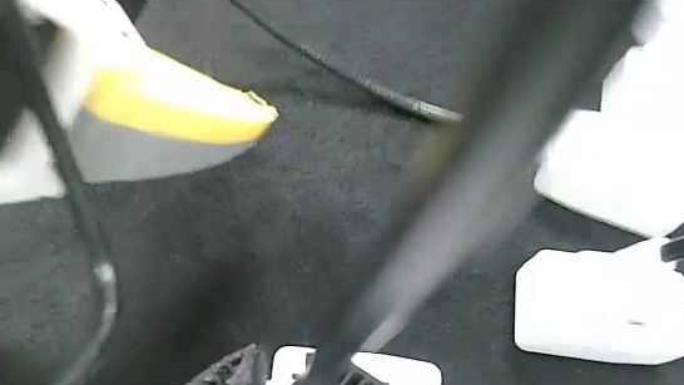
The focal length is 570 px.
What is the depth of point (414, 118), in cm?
20.7
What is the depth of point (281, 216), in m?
0.20
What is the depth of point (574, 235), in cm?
19.6
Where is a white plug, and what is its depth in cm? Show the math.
Location: (615, 307)
Edge pixels: (609, 252), (609, 361)
Size in pixels = 361 − 252 = 109 px
Physical size ≈ 3.4 cm
Depth = focal length × physical size / size in pixels = 570 × 3.4 / 109 = 17.8 cm
